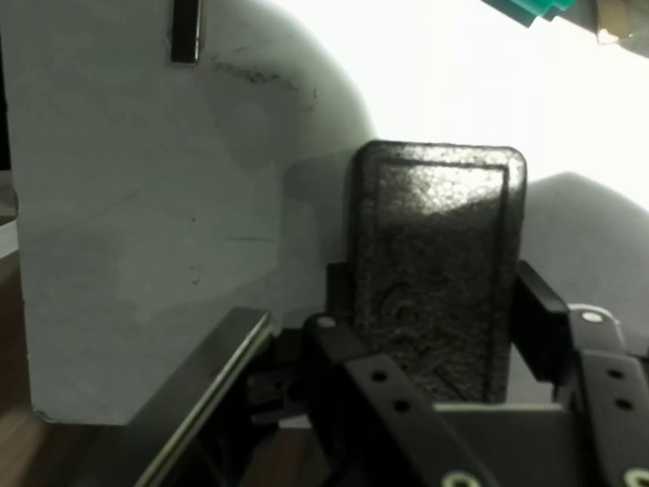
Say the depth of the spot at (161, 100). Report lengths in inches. 7.3 in
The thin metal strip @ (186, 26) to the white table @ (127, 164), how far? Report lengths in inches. 2.2 in
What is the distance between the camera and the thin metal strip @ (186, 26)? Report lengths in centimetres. 17.8 cm
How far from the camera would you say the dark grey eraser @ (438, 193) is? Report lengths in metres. 0.151 m
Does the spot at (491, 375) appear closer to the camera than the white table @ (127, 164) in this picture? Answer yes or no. yes
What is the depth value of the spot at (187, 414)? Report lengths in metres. 0.091 m
